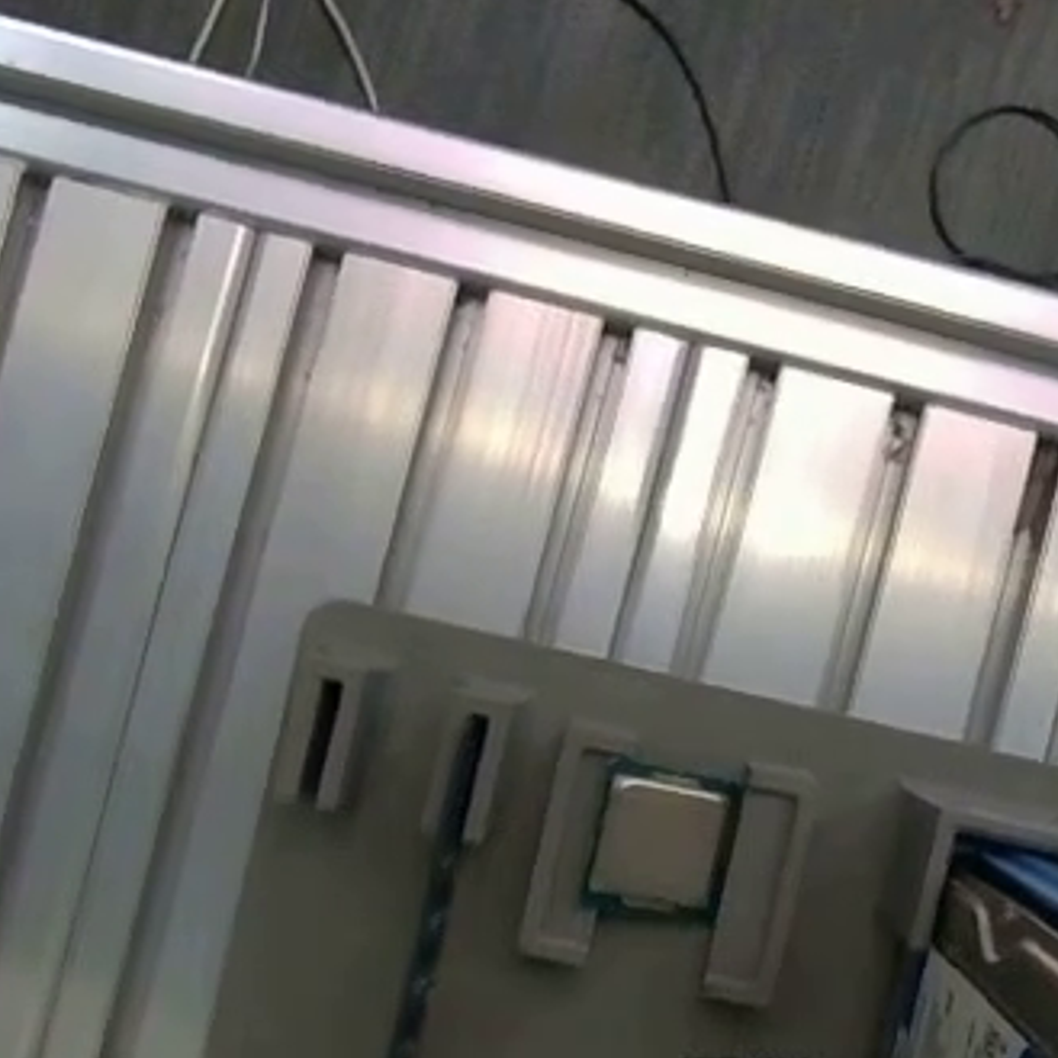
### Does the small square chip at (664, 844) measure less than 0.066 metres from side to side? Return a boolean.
True

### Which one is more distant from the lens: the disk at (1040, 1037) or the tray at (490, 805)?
The tray.

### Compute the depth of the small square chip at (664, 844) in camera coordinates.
31.9 centimetres.

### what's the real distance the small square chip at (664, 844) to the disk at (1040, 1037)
12.3 centimetres.

